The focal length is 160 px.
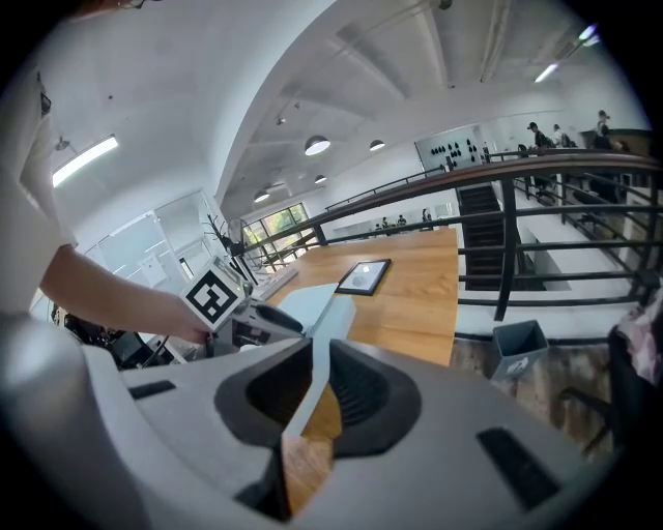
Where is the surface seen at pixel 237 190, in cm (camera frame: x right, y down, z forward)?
(-303.9, -257.3, 476.7)

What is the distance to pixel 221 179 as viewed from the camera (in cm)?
198.0

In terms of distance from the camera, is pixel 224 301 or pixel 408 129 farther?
pixel 408 129

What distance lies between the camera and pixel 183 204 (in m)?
2.197

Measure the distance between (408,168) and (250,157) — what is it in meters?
5.627

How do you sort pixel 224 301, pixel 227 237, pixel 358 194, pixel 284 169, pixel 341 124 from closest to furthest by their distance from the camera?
pixel 224 301
pixel 227 237
pixel 341 124
pixel 284 169
pixel 358 194

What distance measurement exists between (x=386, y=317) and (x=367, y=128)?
279.35 inches

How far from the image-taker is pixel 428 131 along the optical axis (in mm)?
4041

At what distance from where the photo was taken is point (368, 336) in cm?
32.8

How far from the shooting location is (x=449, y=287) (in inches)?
13.27

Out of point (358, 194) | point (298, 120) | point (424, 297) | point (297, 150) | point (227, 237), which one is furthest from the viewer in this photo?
point (358, 194)

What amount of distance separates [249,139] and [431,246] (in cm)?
204.7

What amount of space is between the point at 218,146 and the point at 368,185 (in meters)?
6.205

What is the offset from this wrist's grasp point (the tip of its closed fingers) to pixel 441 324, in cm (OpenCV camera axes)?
(24.5, 6.9, 16.0)

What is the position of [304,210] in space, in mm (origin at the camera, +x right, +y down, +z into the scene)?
(-1130, -2901, 8109)

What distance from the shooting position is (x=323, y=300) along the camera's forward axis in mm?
411

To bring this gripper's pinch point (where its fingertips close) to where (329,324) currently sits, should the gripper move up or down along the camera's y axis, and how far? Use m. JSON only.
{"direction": "down", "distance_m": 0.081}

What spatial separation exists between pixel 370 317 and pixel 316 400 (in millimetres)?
226

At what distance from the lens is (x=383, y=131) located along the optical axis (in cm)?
462.1

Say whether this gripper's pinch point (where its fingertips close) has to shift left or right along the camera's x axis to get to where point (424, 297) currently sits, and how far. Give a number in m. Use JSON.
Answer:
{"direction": "right", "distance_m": 0.255}

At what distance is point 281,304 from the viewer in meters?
0.490

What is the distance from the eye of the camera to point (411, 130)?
4.208 metres

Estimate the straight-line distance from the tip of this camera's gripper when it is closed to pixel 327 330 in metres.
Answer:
0.236

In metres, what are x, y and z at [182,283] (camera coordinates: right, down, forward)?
(-2.364, 0.306, 2.075)

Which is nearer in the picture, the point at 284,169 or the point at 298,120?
the point at 298,120

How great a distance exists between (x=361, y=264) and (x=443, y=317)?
0.394 meters

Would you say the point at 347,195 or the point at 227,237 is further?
the point at 347,195
